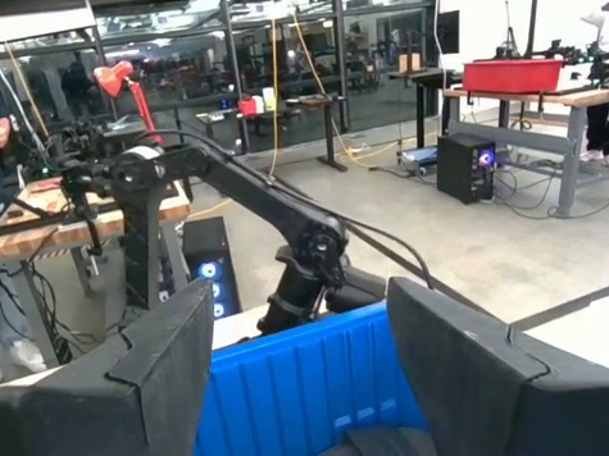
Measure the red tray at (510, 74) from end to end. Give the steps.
Actual span ≈ 64.8 cm
Opposite edges: (463, 76), (558, 76)
Span in the image = 558 − 463 = 95 px
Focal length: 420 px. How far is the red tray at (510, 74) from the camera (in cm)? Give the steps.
Depth = focal length × actual span ÷ span in the image = 420 × 64.8 ÷ 95 = 286.5 cm
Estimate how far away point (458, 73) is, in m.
3.606
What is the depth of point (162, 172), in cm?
53.0
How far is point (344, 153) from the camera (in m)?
5.055
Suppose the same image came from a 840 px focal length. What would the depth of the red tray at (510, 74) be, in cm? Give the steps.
Depth = focal length × actual span ÷ span in the image = 840 × 64.8 ÷ 95 = 573.0 cm
